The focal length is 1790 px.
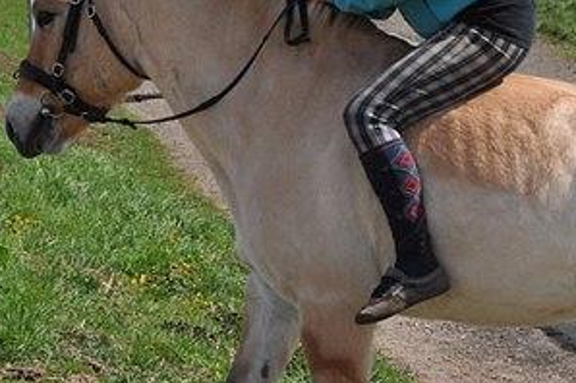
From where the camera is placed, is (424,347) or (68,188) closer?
(424,347)

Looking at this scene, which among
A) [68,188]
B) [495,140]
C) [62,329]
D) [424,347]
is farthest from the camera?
[68,188]

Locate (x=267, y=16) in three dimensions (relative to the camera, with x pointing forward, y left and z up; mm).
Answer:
(6256, 70, 609)

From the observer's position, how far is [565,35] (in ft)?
89.5

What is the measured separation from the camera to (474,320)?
5809mm

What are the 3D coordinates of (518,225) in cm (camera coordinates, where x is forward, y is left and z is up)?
(548, -71, -10)

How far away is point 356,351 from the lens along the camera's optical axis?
5.75 metres

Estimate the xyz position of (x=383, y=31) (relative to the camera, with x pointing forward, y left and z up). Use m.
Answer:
(6.17, -0.33, 0.55)

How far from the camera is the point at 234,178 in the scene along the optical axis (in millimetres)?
6159

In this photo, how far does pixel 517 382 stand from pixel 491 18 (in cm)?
371

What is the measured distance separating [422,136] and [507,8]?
1.85 ft

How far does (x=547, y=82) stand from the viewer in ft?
19.5

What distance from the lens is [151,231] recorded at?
11391 millimetres

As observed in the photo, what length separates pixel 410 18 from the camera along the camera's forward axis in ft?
19.9

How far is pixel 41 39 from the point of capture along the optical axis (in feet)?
21.6

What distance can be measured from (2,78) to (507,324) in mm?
16446

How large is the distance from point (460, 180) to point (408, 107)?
29cm

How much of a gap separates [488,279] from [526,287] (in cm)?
13

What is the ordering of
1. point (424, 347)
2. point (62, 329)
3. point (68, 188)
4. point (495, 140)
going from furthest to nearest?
point (68, 188) → point (424, 347) → point (62, 329) → point (495, 140)

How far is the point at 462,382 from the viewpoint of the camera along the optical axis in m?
9.21

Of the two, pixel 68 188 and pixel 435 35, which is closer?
pixel 435 35

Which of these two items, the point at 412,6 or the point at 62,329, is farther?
the point at 62,329

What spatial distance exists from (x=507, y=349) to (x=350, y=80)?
426 centimetres
